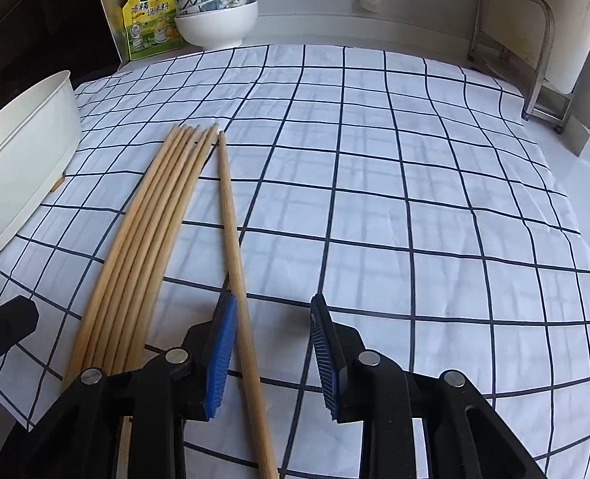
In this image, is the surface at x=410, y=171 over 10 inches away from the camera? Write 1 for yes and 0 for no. 0
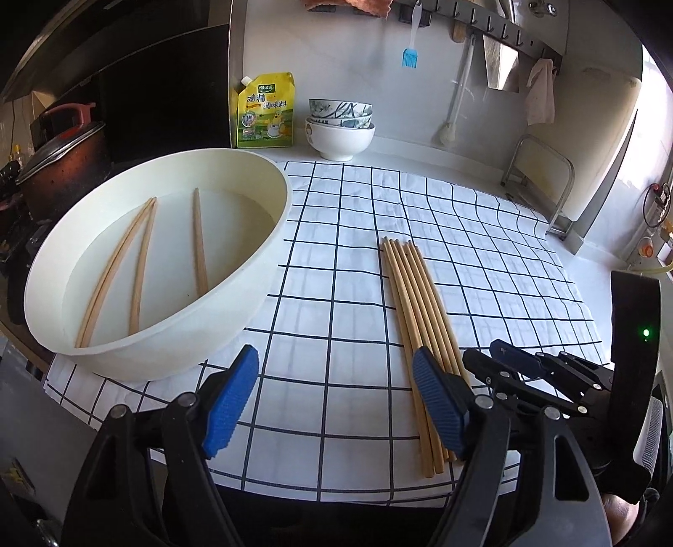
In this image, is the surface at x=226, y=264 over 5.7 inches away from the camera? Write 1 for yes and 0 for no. 1
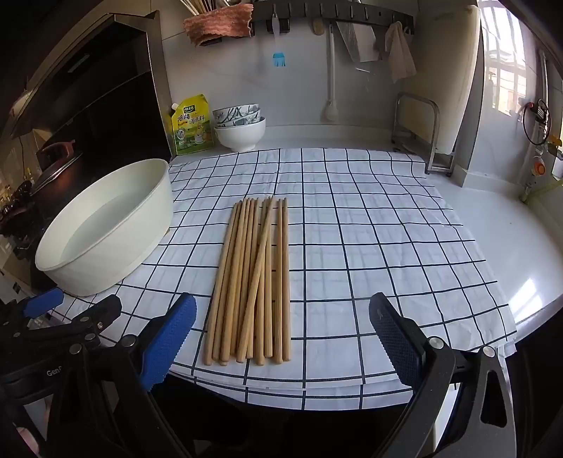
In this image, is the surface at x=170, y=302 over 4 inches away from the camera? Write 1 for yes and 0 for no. 1
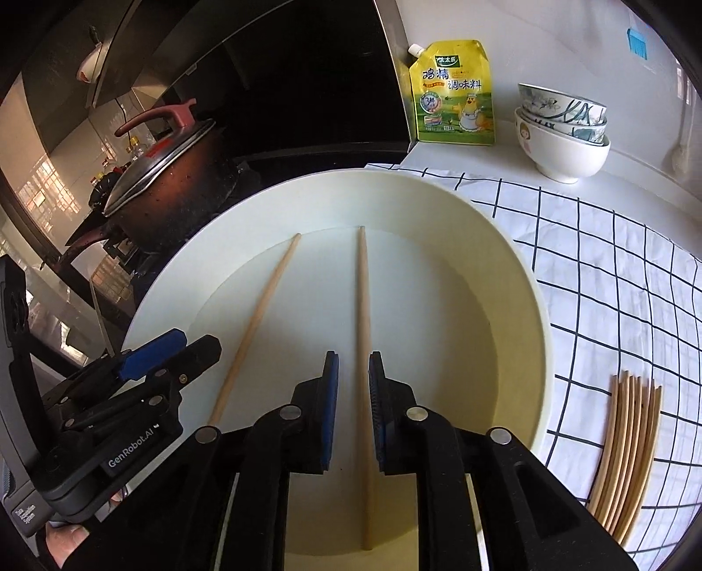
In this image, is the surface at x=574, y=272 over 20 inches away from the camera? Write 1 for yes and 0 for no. 0
